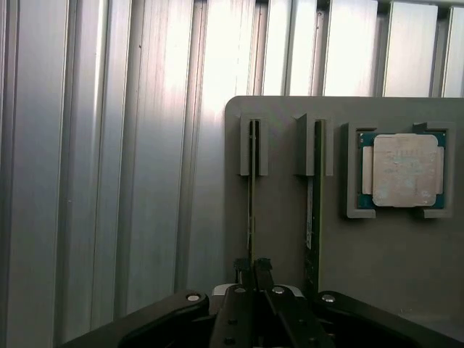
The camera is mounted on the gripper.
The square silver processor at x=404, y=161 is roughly 4.2 centimetres across.
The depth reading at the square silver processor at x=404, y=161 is 16.7 centimetres.
